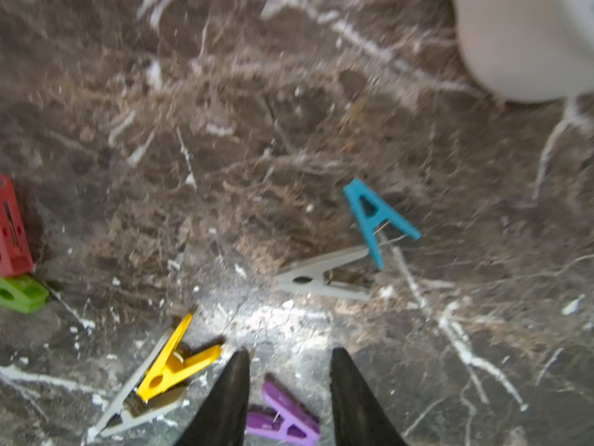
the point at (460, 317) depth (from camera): 16.0 cm.
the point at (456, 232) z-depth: 15.4 cm.
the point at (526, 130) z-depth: 14.8 cm.
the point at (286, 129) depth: 14.6 cm.
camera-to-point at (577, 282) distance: 15.8 cm.
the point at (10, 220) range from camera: 14.4 cm.
